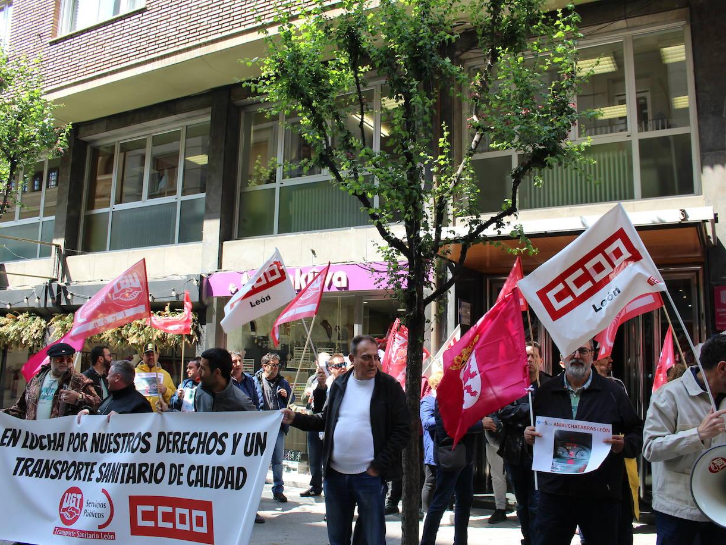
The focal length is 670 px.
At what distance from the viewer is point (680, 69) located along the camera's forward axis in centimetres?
993

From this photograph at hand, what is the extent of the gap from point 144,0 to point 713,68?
1092cm

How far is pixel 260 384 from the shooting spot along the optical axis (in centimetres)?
940

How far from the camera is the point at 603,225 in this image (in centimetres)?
478

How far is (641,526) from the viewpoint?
7782 millimetres

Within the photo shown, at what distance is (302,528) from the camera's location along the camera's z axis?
7791mm

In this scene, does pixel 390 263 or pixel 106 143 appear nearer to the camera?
pixel 390 263

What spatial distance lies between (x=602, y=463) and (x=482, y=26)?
4500 mm

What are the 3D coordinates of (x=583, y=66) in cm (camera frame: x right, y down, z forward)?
(351, -327, 1056)

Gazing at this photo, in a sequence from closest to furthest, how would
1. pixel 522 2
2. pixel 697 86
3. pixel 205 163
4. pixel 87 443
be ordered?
pixel 87 443 → pixel 522 2 → pixel 697 86 → pixel 205 163

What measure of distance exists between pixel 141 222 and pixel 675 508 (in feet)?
43.1

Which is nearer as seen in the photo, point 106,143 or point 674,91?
point 674,91

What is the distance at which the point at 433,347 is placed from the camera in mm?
10477

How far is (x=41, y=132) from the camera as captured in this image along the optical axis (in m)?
13.2

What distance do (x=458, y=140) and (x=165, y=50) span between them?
606cm

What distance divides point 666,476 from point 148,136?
13667mm

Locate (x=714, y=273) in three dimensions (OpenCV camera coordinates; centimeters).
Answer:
(477, 2, 896)

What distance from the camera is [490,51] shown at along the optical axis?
672cm

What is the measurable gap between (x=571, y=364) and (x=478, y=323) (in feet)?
4.36

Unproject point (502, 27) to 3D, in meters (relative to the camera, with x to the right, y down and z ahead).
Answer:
(1.39, -2.44, 6.62)

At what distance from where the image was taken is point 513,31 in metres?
6.60

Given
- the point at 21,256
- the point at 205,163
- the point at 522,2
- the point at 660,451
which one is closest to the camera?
the point at 660,451

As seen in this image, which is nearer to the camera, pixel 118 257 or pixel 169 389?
pixel 169 389
